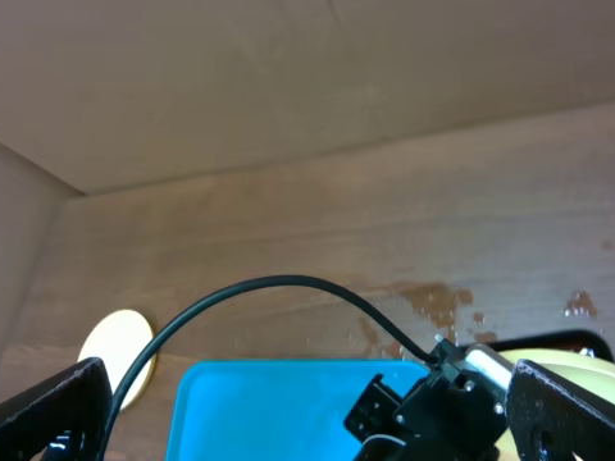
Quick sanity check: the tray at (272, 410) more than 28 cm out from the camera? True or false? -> true
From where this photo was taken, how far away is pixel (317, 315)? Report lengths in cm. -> Roughly 63.8 cm from the viewpoint.
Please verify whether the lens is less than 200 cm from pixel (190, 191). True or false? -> true
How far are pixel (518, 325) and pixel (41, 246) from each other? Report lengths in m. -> Around 1.079 m, point to point.
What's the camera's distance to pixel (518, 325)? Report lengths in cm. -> Depth: 51.3 cm.
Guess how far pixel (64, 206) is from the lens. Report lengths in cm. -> 109.2 cm.
